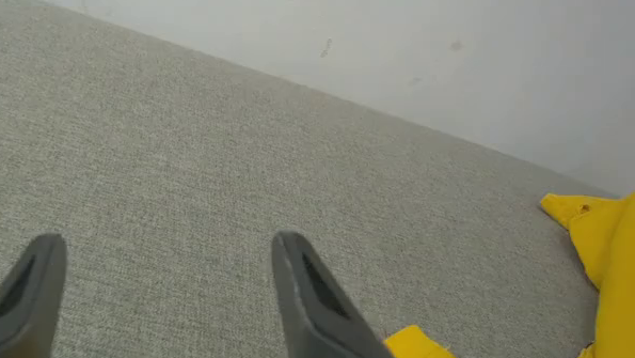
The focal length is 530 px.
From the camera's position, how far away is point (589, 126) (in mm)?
682

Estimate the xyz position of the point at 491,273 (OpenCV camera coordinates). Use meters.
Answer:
(0.088, 0.050, 0.307)

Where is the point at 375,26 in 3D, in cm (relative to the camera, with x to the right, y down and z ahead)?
(5.7, -15.8, 57.8)

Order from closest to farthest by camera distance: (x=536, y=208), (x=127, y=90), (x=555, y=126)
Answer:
(x=127, y=90), (x=536, y=208), (x=555, y=126)

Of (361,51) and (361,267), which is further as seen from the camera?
(361,51)

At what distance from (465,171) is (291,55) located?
9.79 inches

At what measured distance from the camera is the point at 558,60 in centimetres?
62.6

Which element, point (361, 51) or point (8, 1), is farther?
point (361, 51)

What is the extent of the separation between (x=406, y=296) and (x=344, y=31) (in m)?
0.381

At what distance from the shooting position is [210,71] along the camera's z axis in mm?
378

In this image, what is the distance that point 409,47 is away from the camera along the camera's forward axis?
1.956 ft

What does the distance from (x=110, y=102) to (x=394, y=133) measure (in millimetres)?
224

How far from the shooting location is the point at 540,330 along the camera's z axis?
28.6 cm

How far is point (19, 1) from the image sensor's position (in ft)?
1.139

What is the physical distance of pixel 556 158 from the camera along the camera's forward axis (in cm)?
70.3

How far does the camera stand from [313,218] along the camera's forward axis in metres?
0.273

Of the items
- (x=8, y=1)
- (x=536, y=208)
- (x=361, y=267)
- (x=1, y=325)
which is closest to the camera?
(x=1, y=325)

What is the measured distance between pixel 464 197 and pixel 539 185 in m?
0.121

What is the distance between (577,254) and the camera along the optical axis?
377 millimetres

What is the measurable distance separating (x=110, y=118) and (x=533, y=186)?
331 millimetres

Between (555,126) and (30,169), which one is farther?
(555,126)

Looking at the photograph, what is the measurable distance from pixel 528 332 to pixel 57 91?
0.874 feet

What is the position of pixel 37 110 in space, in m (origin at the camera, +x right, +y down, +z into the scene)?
(-0.140, -0.035, 0.245)
